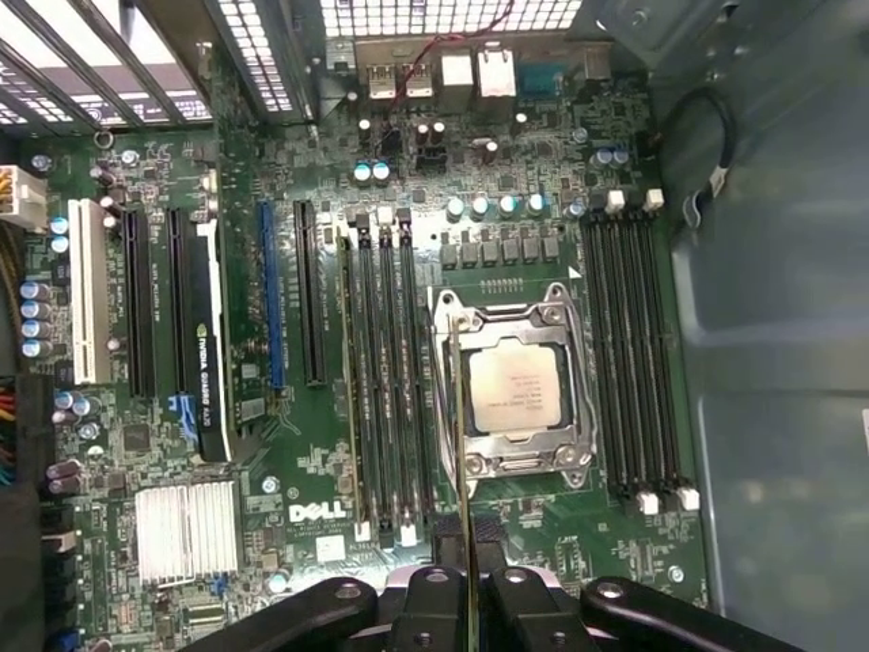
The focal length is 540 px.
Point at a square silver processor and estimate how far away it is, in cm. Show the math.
Position in the image: (530, 421)
Opposite edges: (509, 305), (520, 474)
Size in the image = √((520 - 509)² + (474 - 305)²) = 169 px
Actual size ≈ 8.3 cm
Distance from the camera = focal length · actual size / size in the image = 540 · 8.3 / 169 = 26.5 cm
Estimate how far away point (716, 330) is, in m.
0.255
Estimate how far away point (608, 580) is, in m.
0.110
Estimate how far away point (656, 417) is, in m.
0.272
